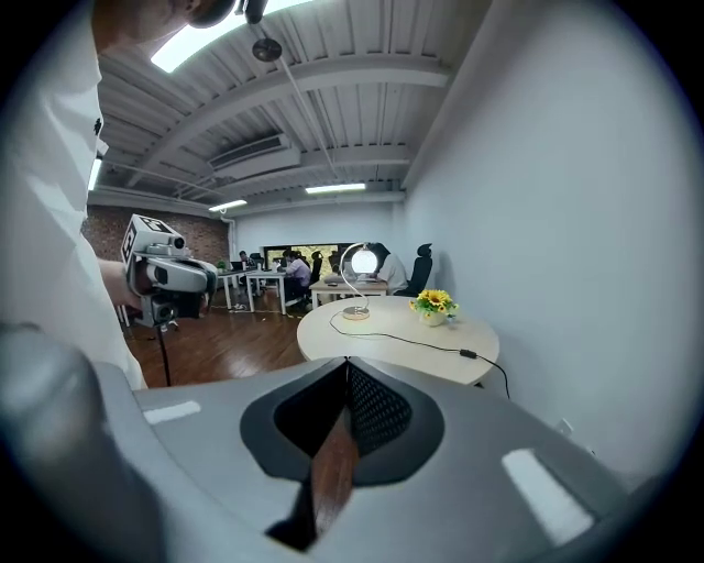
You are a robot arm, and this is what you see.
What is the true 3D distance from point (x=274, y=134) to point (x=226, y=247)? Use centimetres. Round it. 429 cm
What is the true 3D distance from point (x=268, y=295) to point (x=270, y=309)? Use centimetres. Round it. 121 cm
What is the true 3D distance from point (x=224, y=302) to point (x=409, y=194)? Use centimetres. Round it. 487 cm
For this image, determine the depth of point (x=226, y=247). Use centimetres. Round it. 477 cm
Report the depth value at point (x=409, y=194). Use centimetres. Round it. 327 cm
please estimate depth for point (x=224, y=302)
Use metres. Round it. 3.30 m
